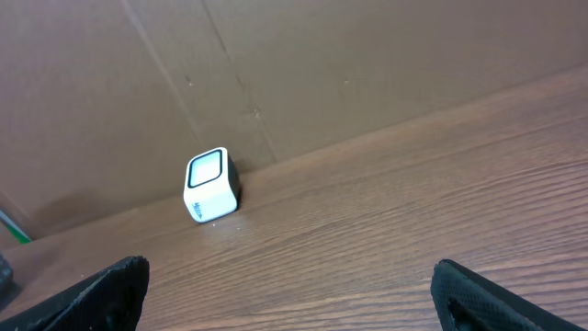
**Question:** Which of the spot at pixel column 171, row 148 and the spot at pixel column 335, row 46 is the camera farther from?
**Answer:** The spot at pixel column 171, row 148.

**Question:** in the picture how much farther away the spot at pixel column 385, row 133 is than the spot at pixel column 488, row 193
**Answer:** 23.1 centimetres.

**Question:** What's the camera depth reading for the spot at pixel column 310, row 123?
**Answer:** 60.9 centimetres.

**Question:** Find the depth of the spot at pixel column 547, row 38.
**Answer:** 48.9 centimetres.

**Question:** What's the distance to the spot at pixel column 265, row 87 from the camera position?
**Answer:** 58.6 centimetres.

**Question:** Find the distance between the spot at pixel column 335, row 46 and the spot at pixel column 547, row 38.
**Answer:** 34.6 centimetres.

